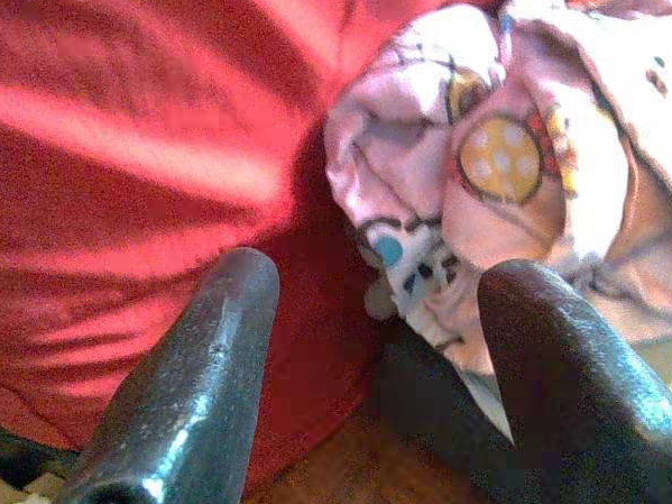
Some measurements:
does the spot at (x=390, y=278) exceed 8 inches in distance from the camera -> Yes
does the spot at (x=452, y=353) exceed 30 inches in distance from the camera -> No
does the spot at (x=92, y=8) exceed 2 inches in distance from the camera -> Yes
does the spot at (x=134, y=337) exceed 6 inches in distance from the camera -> Yes
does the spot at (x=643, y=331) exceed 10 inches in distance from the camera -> Yes
